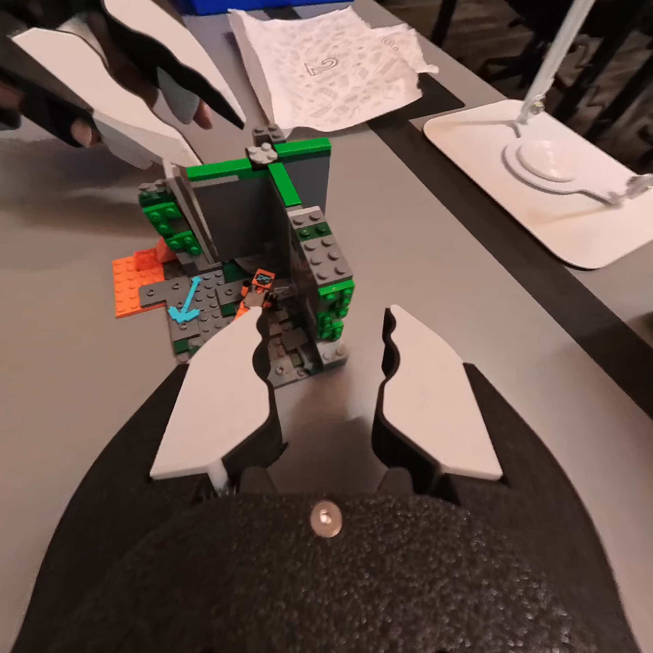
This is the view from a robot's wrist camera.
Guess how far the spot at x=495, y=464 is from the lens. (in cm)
Looks like 6.2 cm.

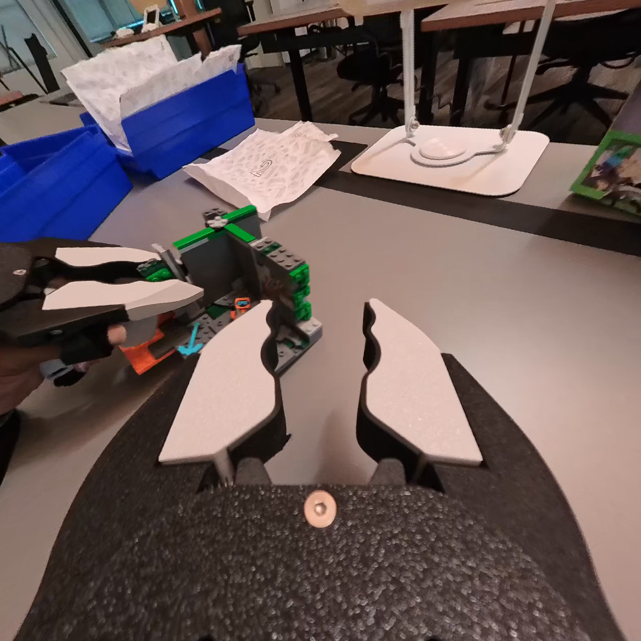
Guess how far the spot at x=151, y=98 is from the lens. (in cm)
Looks like 45.1 cm.

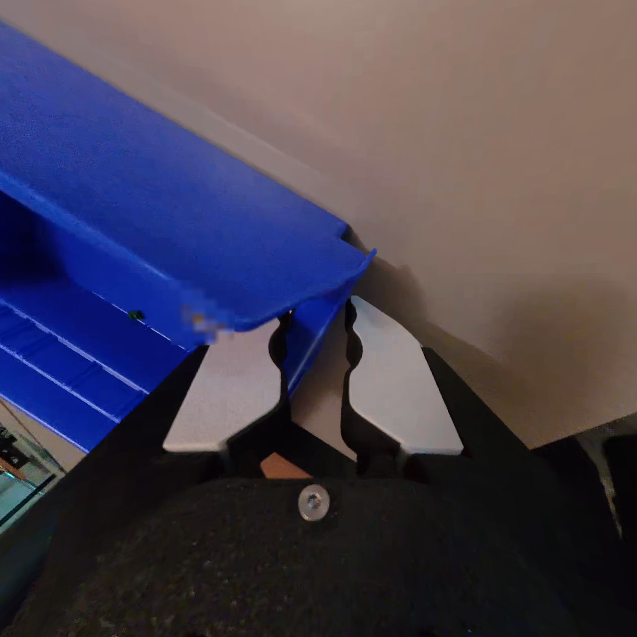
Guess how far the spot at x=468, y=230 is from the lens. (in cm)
Looks like 11.5 cm.

